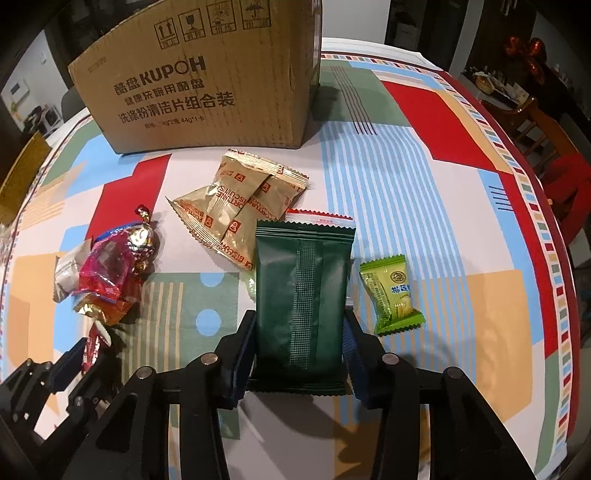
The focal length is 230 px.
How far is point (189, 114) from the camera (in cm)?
14.8
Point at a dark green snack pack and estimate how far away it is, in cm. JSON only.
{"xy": [304, 260], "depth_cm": 11.5}
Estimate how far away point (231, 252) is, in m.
0.124
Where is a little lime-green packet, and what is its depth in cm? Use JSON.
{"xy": [384, 277], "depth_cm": 12.8}
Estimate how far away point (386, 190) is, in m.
0.164
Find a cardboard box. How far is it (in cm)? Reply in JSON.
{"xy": [212, 100], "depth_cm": 13.5}
